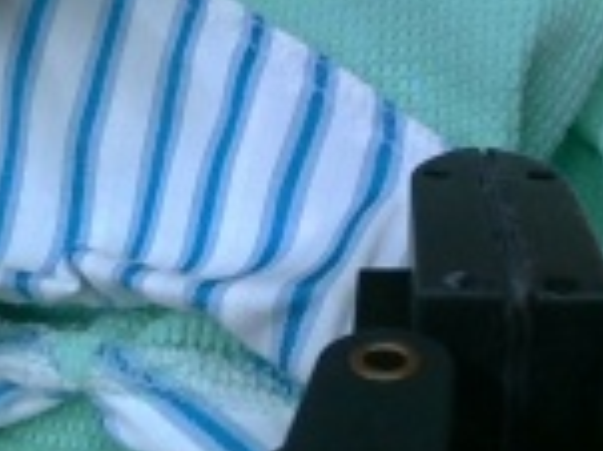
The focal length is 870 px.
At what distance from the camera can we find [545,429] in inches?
2.91

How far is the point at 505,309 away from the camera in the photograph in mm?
73

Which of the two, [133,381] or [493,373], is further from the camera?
[133,381]

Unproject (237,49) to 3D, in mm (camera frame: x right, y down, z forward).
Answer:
(-11, -32, 155)

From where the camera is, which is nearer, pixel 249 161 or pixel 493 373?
pixel 493 373

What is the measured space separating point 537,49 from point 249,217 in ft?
0.184

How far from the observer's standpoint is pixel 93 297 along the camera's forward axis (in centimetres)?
14.8

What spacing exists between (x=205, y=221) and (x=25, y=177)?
1.35 inches

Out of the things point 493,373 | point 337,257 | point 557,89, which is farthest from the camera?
point 557,89

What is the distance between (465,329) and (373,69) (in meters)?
0.083

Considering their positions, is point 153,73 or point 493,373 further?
point 153,73

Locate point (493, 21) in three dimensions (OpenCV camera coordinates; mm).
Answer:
(34, -36, 147)

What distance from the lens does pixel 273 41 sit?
154mm

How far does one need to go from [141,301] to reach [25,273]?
2.0 centimetres

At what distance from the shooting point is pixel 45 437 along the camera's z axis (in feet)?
0.505

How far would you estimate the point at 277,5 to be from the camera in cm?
15.7

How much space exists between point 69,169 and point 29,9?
1.28 inches

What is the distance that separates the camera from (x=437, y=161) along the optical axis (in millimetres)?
100

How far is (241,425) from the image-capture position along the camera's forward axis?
0.417ft

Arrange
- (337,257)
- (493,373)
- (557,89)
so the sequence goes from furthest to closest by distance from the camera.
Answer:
(557,89) > (337,257) > (493,373)

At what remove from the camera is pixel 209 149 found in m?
0.151

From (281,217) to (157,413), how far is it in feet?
0.118

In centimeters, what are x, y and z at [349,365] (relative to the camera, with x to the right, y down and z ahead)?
(0.4, 1.1, 7.0)
